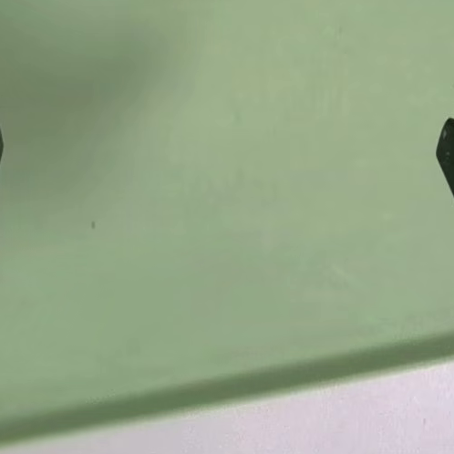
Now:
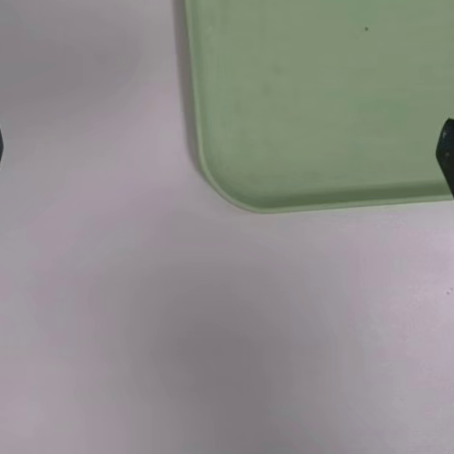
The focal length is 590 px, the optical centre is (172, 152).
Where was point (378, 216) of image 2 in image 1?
[137, 426]
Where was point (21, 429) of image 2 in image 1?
out of view
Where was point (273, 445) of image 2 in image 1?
out of view
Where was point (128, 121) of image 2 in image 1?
out of view
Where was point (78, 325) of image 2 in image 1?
out of view
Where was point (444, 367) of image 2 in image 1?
out of view
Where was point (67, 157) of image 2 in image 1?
out of view
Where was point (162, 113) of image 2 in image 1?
out of view
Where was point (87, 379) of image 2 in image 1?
out of view
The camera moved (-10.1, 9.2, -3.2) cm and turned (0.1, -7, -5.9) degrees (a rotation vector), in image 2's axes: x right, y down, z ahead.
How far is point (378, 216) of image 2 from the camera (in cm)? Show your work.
In image 1: (137, 426)
Lens distortion: small
Corrected for the turn = (137, 426) rotated by (-0.1, 7, 5.9) degrees = (181, 425)
Parallax in y = 425 - 216 = 209 px
Pixels from centre = 425 - 152 = 273 px
Depth = (focal length * move down - pixels from centre * move ahead) / parallax = (590 * 9.2 - 273 * (-3.2)) / 209 = (5428 - (-873.6)) / 209 = 6301.6 / 209 = 30.2 cm
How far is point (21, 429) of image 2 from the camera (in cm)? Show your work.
In image 1: out of view, so can't triangulate
Depth by eye ~ 32.6 cm
